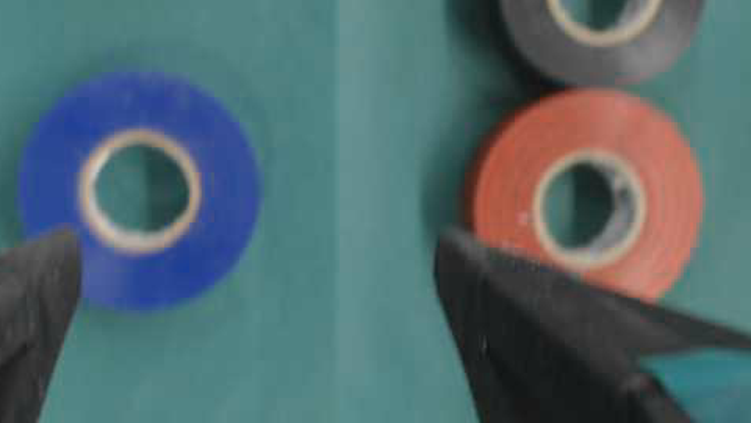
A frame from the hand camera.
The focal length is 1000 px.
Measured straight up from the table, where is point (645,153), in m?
0.017
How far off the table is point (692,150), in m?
0.000
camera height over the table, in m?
0.328
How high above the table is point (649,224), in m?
0.017
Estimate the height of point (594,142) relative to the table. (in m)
0.018
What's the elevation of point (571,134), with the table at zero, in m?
0.018
